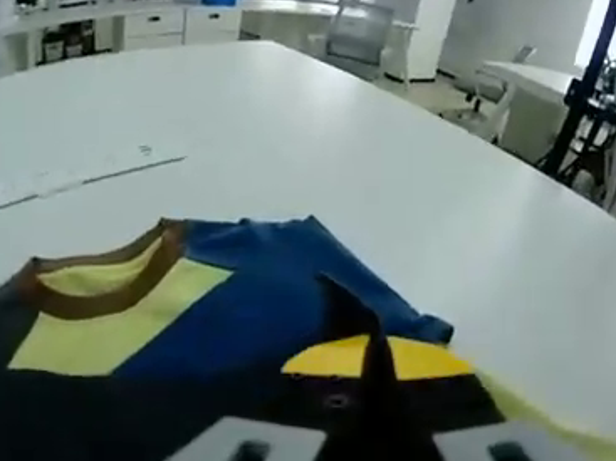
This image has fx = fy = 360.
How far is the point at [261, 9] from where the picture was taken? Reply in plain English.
From the viewpoint of this photo, the point at [261, 9] is 2.119 m away.
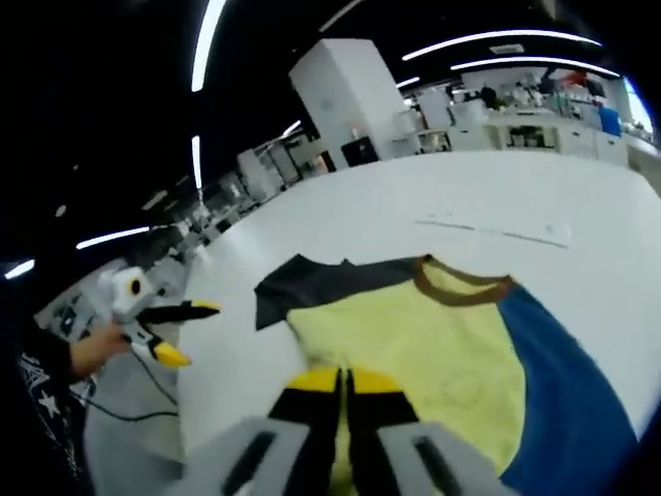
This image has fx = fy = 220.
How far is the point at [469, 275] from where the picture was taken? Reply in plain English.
From the viewpoint of this photo, the point at [469, 275] is 0.236 m away.
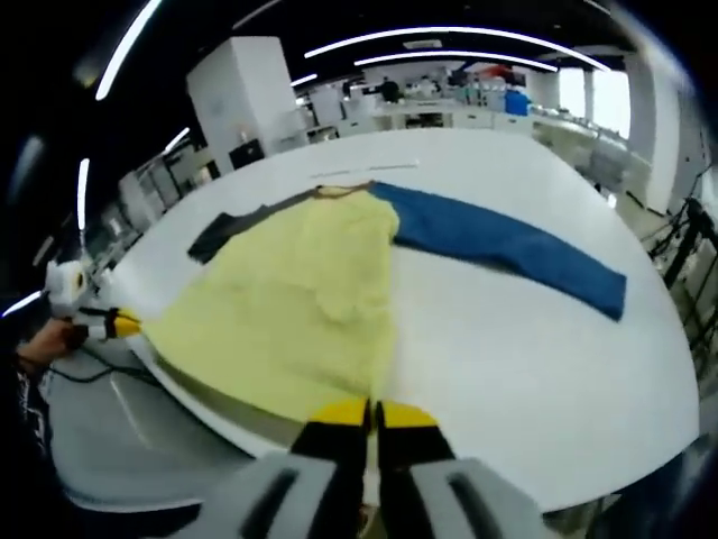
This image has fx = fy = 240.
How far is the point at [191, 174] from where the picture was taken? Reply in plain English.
From the viewpoint of this photo, the point at [191, 174] is 3.614 m away.
